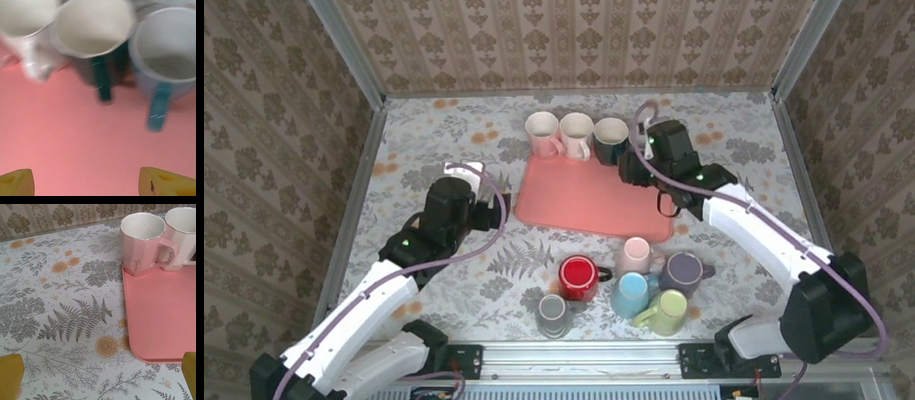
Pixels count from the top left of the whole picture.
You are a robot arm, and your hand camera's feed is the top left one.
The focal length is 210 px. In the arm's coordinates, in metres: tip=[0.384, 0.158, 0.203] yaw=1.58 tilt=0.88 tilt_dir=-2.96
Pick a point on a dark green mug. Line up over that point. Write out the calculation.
Dark green mug: pixel (93, 31)
Where the gripper would land: (116, 186)
Offset right in the picture ≈ -0.007 m
Offset up in the picture ≈ 0.165 m
Picture right, in the arm's axes = (cos(yaw), sin(yaw)) = (cos(1.58), sin(1.58)) = (-0.009, 1.000)
Picture up, in the arm's axes = (-sin(yaw), cos(yaw)) = (-1.000, -0.009)
Move = offset right * picture right + offset up * picture up = -0.007 * (-0.009, 1.000) + 0.165 * (-1.000, -0.009) = (-0.165, -0.008) m
New position = tip + move = (0.384, 0.158) + (-0.165, -0.008) = (0.219, 0.150) m
Distance to move = sqrt((-0.165)^2 + (-0.008)^2) = 0.165 m
Lined up already (within 0.02 m)? 0.165 >= 0.02, so no
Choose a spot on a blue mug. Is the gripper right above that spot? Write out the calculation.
Blue mug: pixel (178, 53)
Where the gripper would land: (116, 186)
Offset right in the picture ≈ 0.087 m
Offset up in the picture ≈ 0.142 m
Picture right, in the arm's axes = (cos(yaw), sin(yaw)) = (cos(1.58), sin(1.58)) = (-0.009, 1.000)
Picture up, in the arm's axes = (-sin(yaw), cos(yaw)) = (-1.000, -0.009)
Move = offset right * picture right + offset up * picture up = 0.087 * (-0.009, 1.000) + 0.142 * (-1.000, -0.009) = (-0.143, 0.086) m
New position = tip + move = (0.384, 0.158) + (-0.143, 0.086) = (0.241, 0.244) m
Distance to move = sqrt((-0.143)^2 + 0.086^2) = 0.167 m
Lined up (within 0.02 m)? 0.167 >= 0.02, so no
